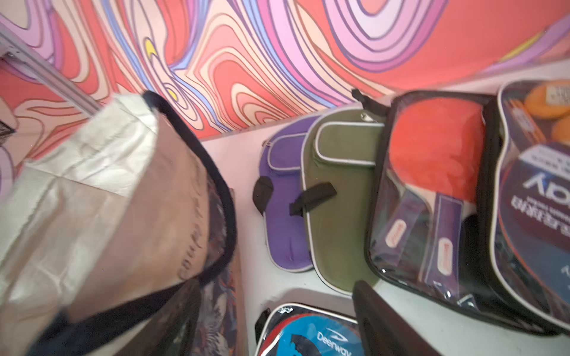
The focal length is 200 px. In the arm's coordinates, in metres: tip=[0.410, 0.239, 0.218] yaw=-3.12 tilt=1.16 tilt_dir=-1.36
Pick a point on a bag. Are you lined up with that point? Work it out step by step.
Bag: pixel (278, 184)
Spot straight below the gripper: (337, 322)
Offset right in the image ≈ -0.074 m
Offset up in the image ≈ 0.199 m
Image right, in the arm's axes = (cos(yaw), sin(yaw)) = (cos(-3.12), sin(-3.12)) = (-1.000, -0.022)
Image up, in the arm's axes = (-sin(yaw), cos(yaw)) = (0.022, -1.000)
Move = offset right * image right + offset up * image up = -0.074 * (-1.000, -0.022) + 0.199 * (0.022, -1.000) = (0.078, -0.197) m
Target = tip + move = (0.410, 0.239) + (0.078, -0.197) = (0.488, 0.042) m
Length of the move = sqrt(0.078^2 + (-0.197)^2) = 0.212 m
Lined up (within 0.02 m)? 0.212 >= 0.02, so no
